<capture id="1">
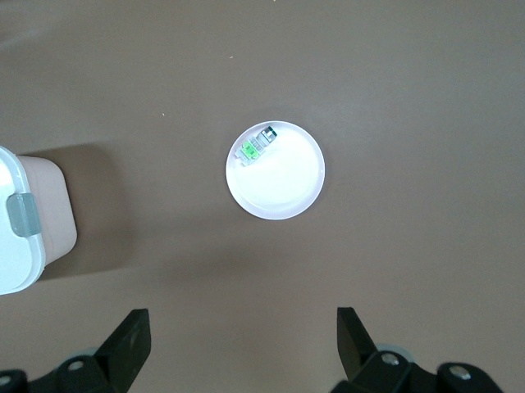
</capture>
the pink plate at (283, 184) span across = 0.186 meters
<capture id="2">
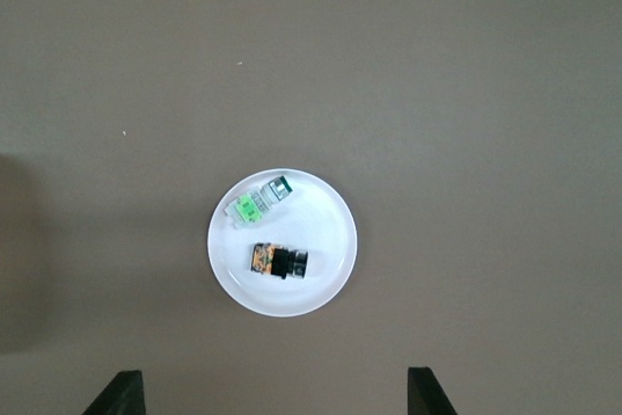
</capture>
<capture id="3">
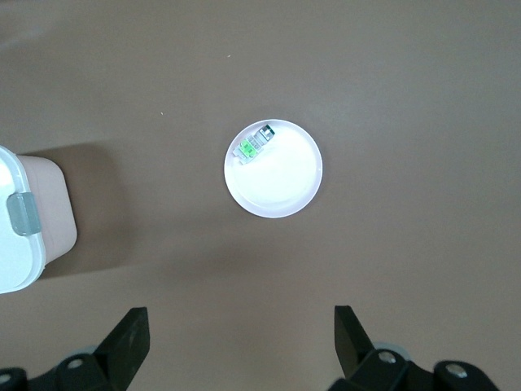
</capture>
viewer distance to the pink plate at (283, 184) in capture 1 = 0.609 meters
